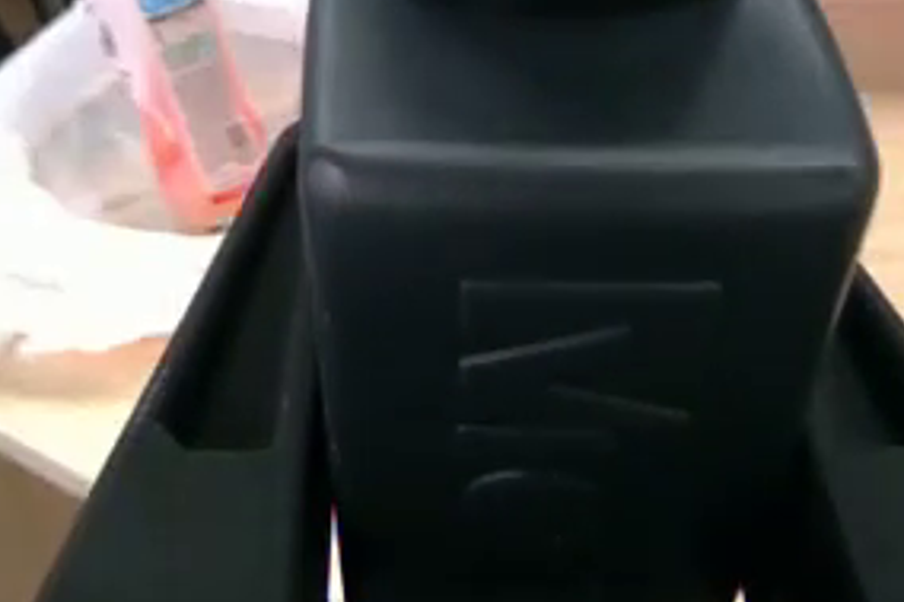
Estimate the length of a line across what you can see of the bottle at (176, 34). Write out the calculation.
Real size: about 5.7 cm
Endpoints: (115, 59), (218, 18)
Apparent size = sqrt((218 - 115)^2 + (59 - 18)^2) = 111 px
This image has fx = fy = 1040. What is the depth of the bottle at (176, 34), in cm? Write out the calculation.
Depth = focal length * real size / apparent size = 1040 * 5.7 / 111 = 53.4 cm
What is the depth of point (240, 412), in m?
0.086
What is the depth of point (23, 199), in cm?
54.4
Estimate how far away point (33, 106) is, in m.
0.579
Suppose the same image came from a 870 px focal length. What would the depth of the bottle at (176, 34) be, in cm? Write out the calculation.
Depth = focal length * real size / apparent size = 870 * 5.7 / 111 = 44.7 cm
